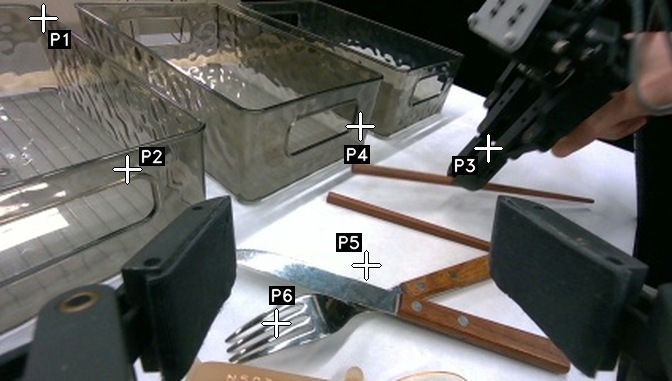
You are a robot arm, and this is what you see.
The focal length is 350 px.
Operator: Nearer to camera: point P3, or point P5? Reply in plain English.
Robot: Pretty sure it's point P5.
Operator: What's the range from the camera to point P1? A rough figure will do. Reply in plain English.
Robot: 29 cm from the camera.
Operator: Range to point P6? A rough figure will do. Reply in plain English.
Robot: 17 cm.
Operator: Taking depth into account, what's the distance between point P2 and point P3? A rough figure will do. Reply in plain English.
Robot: Around 24 cm, point to point.
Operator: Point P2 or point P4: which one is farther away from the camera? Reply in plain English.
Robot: Point P4 lies farther out.
